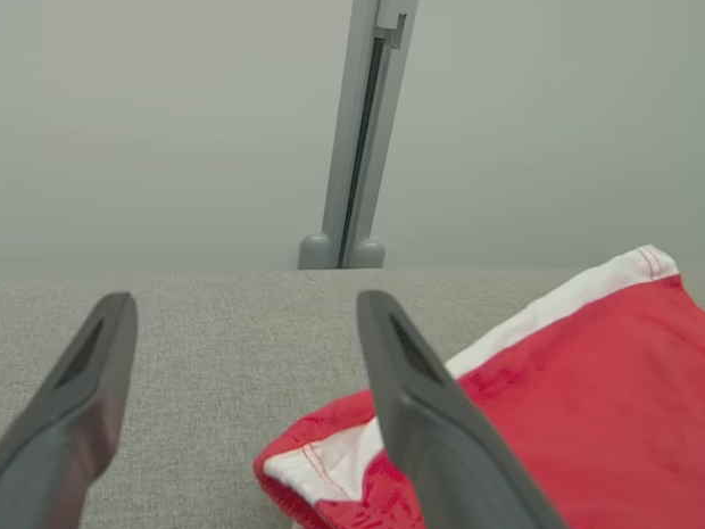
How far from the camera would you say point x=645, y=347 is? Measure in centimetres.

~30 cm

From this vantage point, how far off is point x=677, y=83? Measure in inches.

~29 in

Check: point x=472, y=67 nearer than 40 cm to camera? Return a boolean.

False

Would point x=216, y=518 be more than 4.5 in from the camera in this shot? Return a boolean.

True

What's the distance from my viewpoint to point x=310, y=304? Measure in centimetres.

~35 cm

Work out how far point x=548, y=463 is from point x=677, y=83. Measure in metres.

~0.67 m

